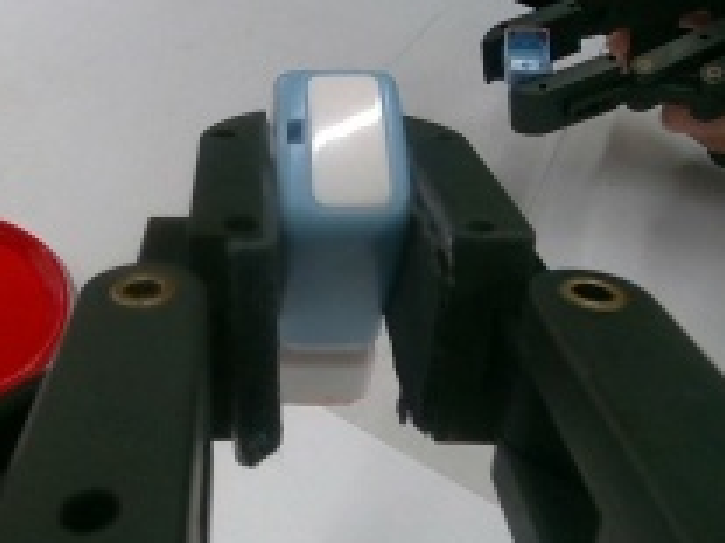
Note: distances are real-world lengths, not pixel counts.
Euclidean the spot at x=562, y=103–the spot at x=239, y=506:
7.2 inches.
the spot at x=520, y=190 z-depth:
13.7 inches.
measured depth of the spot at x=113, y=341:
2.6 inches.
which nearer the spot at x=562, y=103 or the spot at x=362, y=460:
The spot at x=362, y=460.
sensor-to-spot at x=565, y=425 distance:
2.8 inches.
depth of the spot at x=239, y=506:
8.1 inches.
